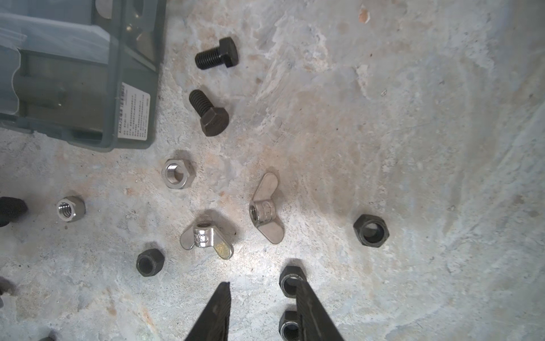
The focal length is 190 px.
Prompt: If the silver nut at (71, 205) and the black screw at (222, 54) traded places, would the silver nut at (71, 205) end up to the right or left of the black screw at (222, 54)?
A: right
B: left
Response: A

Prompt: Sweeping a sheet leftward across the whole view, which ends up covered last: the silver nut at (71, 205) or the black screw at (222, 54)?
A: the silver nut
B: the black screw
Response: A

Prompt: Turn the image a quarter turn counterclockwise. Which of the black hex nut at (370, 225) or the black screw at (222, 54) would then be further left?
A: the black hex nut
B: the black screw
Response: B

